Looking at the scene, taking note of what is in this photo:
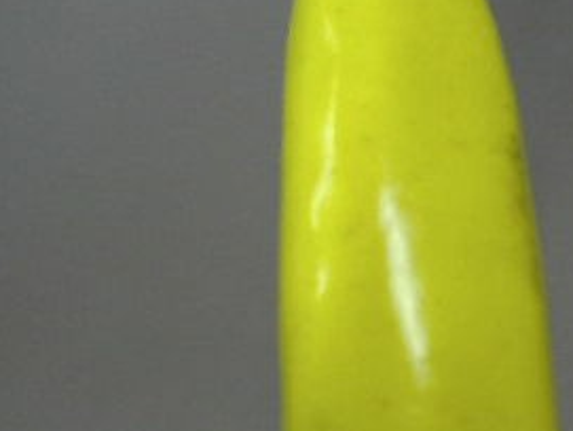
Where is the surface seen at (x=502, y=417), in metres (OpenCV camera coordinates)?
(0.027, 0.026, 0.126)

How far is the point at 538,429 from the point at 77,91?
0.40 m

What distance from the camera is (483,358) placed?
0.416 feet

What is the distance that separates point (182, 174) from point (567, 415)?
0.20 metres

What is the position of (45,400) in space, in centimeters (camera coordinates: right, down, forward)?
(-11.5, 8.8, 48.7)

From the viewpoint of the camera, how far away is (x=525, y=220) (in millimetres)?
137

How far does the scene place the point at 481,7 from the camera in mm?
151

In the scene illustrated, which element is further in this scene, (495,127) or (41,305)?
(41,305)

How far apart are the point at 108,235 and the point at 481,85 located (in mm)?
353

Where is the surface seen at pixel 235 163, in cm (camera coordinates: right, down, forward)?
(-2.3, -2.3, 44.1)

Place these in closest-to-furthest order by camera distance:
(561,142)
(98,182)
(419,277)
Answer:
(419,277)
(561,142)
(98,182)

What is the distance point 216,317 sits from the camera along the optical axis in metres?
0.44

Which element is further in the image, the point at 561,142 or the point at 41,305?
the point at 41,305

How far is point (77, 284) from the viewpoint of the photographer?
0.48m

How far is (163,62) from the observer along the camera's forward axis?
18.39 inches

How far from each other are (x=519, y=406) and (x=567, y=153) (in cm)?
25.5

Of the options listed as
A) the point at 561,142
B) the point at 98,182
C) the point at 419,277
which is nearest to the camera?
the point at 419,277

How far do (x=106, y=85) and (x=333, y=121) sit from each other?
0.36m

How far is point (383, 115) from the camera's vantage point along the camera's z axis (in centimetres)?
13.7

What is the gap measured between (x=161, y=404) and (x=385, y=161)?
0.34 metres

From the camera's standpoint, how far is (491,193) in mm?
134

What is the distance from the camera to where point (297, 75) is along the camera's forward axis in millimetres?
151
